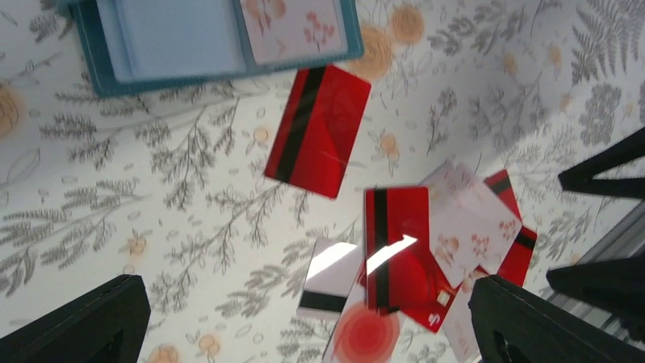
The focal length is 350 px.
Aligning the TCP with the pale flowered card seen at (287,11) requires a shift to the left.
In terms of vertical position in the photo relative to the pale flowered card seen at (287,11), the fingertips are further down.
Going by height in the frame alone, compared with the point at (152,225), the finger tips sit lower.
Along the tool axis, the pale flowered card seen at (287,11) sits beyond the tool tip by 15 cm.
